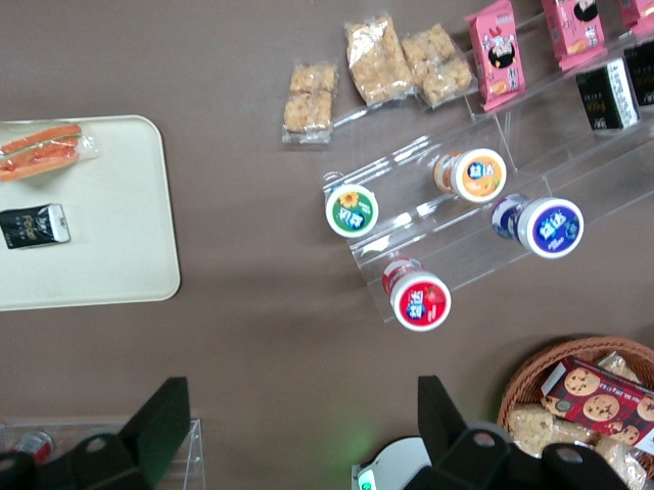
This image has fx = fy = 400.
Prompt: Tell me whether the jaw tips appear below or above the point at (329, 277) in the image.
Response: In the image, the jaw tips are below the point at (329, 277).

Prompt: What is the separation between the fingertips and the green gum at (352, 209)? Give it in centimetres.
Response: The gap from the gripper tips to the green gum at (352, 209) is around 27.5 cm.

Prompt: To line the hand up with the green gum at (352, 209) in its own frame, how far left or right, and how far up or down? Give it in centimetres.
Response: The in-plane displacement from the gripper axis to the green gum at (352, 209) amounts to 3.0 cm right and 5.7 cm up.

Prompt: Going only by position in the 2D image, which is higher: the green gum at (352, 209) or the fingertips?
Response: The green gum at (352, 209) is higher in the 2D image.

